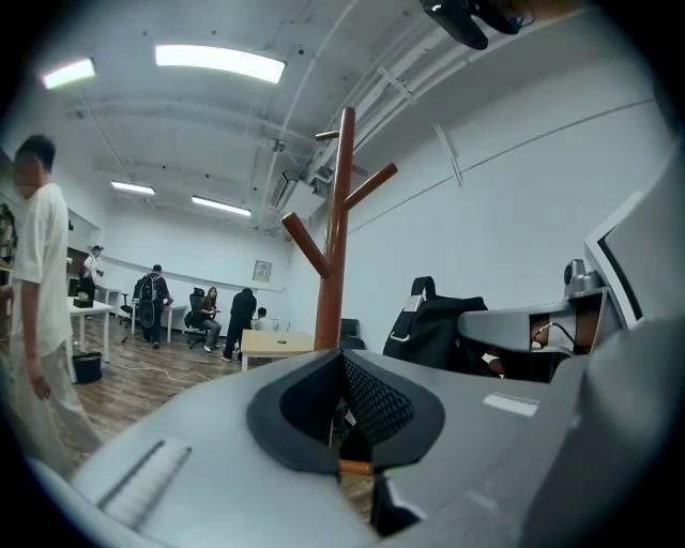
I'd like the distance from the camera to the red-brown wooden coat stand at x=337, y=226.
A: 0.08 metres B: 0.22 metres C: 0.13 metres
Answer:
B: 0.22 metres
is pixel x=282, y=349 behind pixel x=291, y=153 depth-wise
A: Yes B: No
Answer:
B: No
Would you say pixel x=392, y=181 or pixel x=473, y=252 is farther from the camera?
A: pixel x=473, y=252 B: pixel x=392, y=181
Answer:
B: pixel x=392, y=181
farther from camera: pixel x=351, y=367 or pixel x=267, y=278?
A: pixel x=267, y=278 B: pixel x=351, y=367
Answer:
A: pixel x=267, y=278
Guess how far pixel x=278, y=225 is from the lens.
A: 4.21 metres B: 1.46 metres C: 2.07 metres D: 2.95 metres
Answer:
A: 4.21 metres
